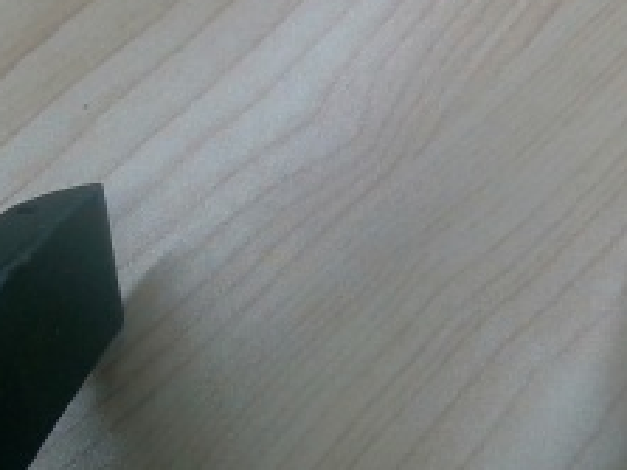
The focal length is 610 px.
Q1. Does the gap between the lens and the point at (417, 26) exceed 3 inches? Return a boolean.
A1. true

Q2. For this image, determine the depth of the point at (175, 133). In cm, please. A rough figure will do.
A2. 11 centimeters

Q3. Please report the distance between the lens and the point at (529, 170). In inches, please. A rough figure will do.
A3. 4 inches

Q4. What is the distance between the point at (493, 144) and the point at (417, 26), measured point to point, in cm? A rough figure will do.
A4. 3 centimeters

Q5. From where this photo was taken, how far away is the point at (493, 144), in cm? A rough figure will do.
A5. 11 centimeters

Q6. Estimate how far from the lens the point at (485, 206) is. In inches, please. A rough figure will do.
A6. 4 inches

